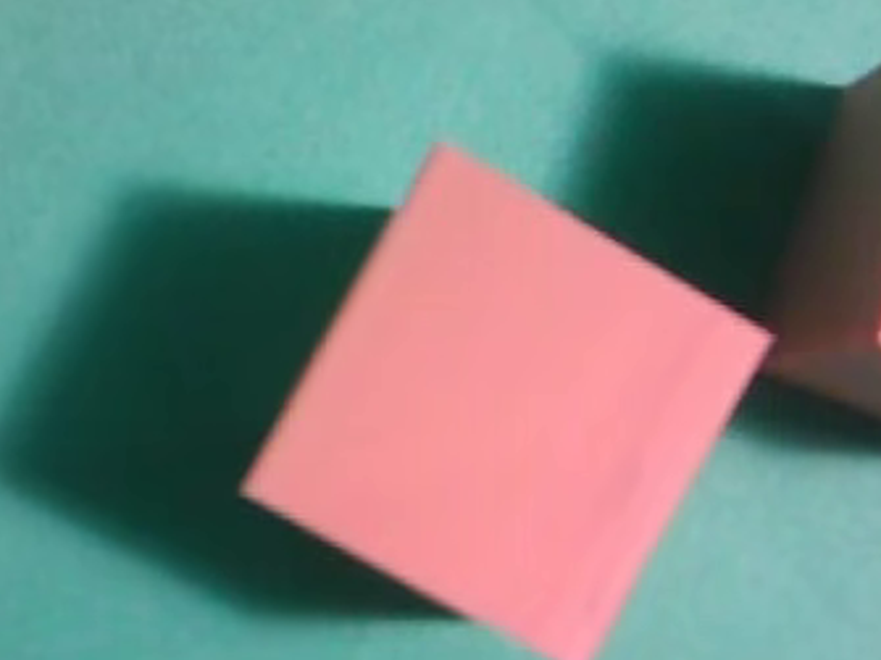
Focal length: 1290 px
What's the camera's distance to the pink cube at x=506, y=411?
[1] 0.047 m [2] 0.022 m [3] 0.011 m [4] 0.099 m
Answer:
4
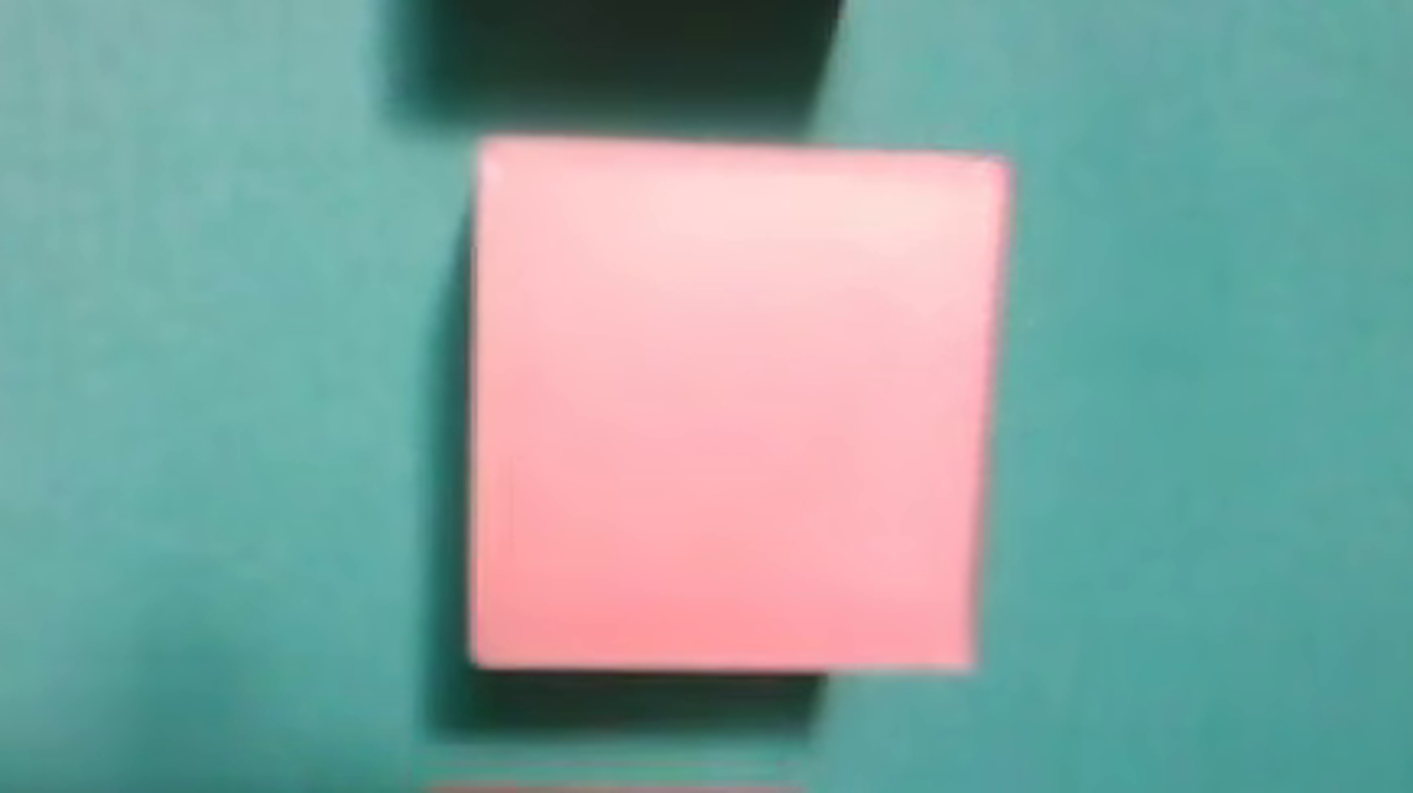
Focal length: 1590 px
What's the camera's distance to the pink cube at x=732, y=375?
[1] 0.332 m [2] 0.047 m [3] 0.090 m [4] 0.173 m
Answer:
3
